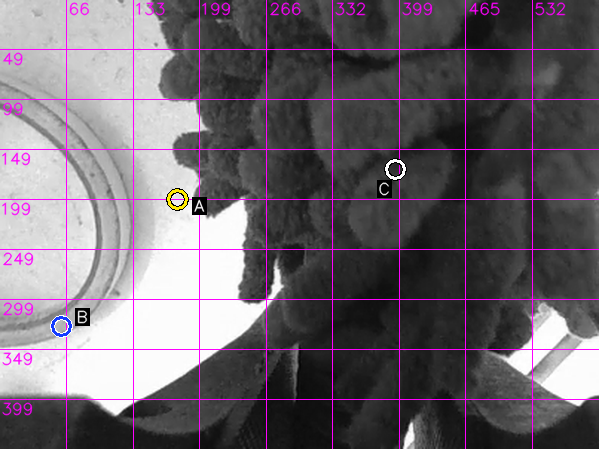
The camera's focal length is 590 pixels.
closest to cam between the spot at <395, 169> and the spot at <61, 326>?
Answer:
The spot at <395, 169>
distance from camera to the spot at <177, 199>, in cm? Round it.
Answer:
20 centimeters
